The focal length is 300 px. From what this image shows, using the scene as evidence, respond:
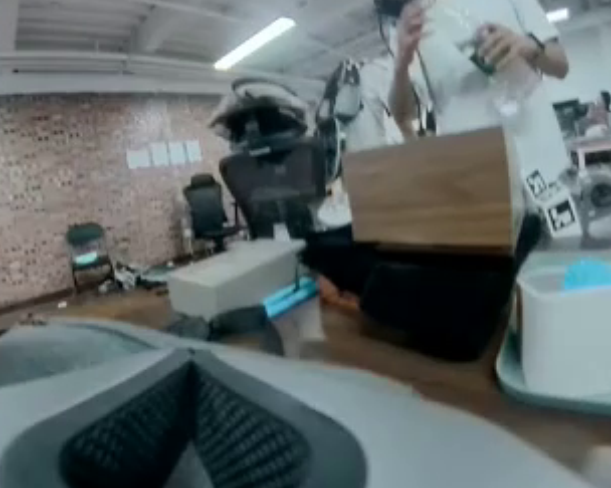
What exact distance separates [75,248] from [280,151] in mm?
2867

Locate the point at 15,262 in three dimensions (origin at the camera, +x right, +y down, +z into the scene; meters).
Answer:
(-2.950, 0.320, 2.207)

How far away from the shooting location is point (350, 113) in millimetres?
1907

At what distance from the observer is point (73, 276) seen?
8.827 ft

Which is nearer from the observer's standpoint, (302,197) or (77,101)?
(302,197)

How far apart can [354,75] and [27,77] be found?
3.300m

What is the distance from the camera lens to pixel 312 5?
3212 millimetres

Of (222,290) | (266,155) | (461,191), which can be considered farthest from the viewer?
(266,155)

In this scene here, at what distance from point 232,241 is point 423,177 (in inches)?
146.23

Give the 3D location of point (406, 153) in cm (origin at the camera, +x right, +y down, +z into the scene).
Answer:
(11.6, -9.6, 34.0)

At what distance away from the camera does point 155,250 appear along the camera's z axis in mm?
3592

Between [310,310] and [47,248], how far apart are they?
11.196ft

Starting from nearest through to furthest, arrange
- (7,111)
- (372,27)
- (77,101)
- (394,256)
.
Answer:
(394,256), (7,111), (77,101), (372,27)

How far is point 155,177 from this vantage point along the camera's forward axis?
11.470ft

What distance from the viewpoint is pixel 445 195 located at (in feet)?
1.072

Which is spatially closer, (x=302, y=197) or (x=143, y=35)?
(x=302, y=197)

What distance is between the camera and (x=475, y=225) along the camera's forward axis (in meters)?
0.315

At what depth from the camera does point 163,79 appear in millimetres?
3358

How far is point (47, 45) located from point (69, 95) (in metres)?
0.706

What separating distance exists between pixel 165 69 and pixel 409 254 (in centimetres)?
412.0

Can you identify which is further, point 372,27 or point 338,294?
point 372,27

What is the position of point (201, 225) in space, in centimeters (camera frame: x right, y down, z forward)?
(-123.7, -20.4, 352.7)

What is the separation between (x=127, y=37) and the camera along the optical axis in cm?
269.6
